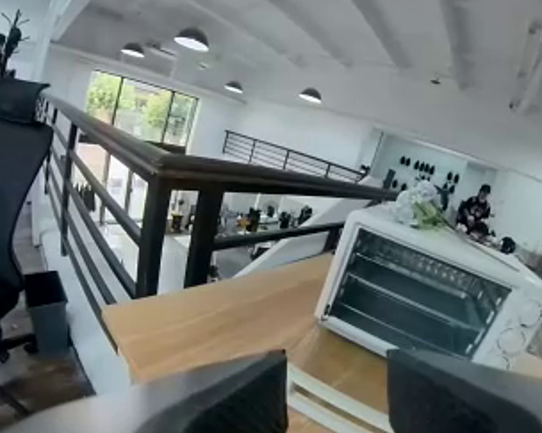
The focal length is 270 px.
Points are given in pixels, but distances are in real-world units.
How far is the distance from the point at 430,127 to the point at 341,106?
2.280 m

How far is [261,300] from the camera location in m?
0.640

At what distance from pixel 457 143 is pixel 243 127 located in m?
5.339

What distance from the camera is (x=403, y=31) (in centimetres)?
388.9

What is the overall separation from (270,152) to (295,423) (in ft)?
22.634

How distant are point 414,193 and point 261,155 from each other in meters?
6.752

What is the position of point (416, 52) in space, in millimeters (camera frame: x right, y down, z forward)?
(2813, -3421, 4423)

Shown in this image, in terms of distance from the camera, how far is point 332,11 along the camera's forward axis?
4141 mm

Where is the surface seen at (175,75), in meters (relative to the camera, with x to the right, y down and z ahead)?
(-2.550, -3.554, 6.497)

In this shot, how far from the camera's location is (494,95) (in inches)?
161.31

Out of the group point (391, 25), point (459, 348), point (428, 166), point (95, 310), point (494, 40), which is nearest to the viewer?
point (459, 348)

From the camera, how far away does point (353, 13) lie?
12.894ft

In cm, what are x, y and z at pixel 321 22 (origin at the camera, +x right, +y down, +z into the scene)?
(85.5, -393.5, 465.7)

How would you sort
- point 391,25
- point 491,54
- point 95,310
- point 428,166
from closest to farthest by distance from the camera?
point 95,310 < point 491,54 < point 391,25 < point 428,166

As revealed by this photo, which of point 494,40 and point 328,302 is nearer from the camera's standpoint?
point 328,302

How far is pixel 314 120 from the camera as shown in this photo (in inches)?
253.97

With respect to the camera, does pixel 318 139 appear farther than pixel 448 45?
Yes

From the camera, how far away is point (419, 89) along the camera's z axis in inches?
203.60

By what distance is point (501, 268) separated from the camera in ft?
1.182

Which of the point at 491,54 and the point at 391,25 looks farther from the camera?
the point at 391,25

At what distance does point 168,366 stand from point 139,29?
315.40 inches

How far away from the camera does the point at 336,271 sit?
524 mm

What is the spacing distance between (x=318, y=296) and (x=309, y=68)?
285.73 inches
